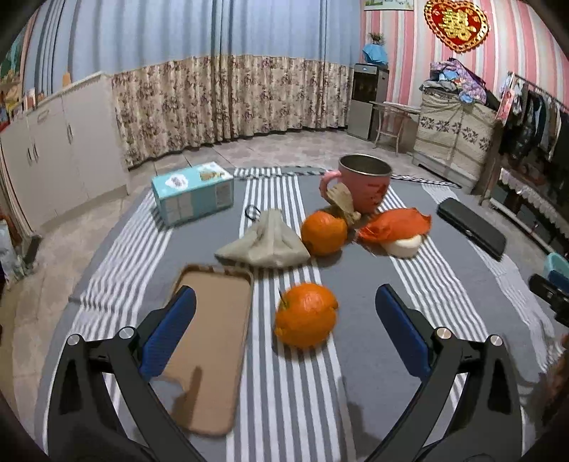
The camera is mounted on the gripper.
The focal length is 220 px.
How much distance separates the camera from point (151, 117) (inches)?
It's roughly 62.2 inches from the lens.
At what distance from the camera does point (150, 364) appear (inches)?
Roughly 2.2 inches from the viewpoint.
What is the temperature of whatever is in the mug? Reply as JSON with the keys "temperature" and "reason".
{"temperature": null, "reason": "A photo can't show how hot or cold something is."}
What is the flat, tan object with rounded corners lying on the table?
It looks like a cutting board.
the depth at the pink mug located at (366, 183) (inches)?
It's roughly 10.2 inches from the lens.
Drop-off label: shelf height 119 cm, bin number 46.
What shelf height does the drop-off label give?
The label gives a shelf height of 119 cm.
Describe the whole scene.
A table with a grey and white striped cover holds several household items, including fruit, a mug, a box and some crumpled cloth. Two black gripper fingers with blue pads reach in from the bottom of the view. Behind the table is a room with a tiled floor, patterned and blue curtains, a white cabinet and a rack of clothes.
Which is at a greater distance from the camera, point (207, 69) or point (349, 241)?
My answer is point (207, 69).
